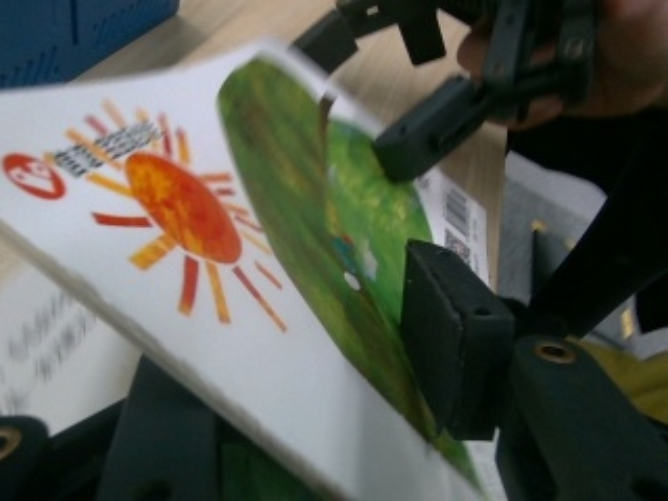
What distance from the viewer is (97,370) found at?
0.121 metres

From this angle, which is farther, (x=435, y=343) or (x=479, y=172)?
(x=479, y=172)

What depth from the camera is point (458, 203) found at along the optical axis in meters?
0.231

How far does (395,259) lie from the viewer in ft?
0.488

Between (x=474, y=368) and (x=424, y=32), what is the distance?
0.186 meters

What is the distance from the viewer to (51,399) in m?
0.114

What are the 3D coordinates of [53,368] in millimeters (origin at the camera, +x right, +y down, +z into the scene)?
(-77, 33, 118)

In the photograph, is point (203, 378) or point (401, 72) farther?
point (401, 72)

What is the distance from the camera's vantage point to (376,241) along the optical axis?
149mm

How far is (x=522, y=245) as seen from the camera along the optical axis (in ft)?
3.970

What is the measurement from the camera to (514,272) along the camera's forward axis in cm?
113.4

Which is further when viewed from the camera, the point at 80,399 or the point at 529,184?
the point at 529,184

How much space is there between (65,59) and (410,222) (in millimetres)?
150

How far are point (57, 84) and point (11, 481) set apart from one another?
17.6 cm

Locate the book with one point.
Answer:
(197,241)

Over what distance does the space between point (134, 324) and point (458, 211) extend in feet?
0.619

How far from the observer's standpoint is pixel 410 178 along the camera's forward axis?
0.169 meters

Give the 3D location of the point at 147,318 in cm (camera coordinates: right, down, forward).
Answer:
(-2.7, 1.0, 6.3)
